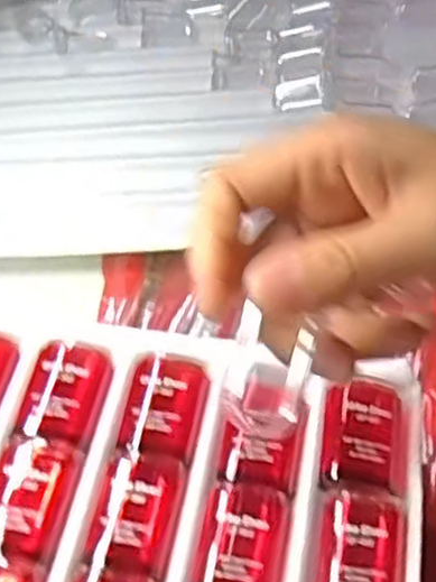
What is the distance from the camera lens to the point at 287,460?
0.32 m

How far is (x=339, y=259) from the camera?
0.22 m

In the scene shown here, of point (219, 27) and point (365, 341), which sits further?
point (219, 27)

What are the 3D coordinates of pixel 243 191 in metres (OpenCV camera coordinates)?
(0.008, -0.030, 0.237)

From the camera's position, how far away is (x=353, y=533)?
294 mm

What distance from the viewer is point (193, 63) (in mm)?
525

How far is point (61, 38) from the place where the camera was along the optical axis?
0.55 meters

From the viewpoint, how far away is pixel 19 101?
1.697 ft

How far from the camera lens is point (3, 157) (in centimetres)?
48.1

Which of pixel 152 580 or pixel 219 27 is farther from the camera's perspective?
pixel 219 27

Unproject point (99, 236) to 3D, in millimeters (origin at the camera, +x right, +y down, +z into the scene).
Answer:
(-63, -31, 446)

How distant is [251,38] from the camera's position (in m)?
0.52

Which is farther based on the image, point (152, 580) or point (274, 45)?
point (274, 45)

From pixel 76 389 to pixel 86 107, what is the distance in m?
0.23

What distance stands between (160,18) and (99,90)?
75 millimetres

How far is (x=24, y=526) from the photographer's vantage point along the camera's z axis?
0.31 metres

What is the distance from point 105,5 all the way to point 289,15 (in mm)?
129

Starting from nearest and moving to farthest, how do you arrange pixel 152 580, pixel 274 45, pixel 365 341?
pixel 365 341, pixel 152 580, pixel 274 45

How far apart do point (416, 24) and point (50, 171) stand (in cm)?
25.7

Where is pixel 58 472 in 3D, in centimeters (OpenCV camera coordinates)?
(-5.9, 6.8, 32.6)

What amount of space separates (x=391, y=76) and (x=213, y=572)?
1.050 feet

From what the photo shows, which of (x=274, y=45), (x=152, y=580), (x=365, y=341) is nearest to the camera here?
(x=365, y=341)

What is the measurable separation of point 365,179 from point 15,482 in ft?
0.59
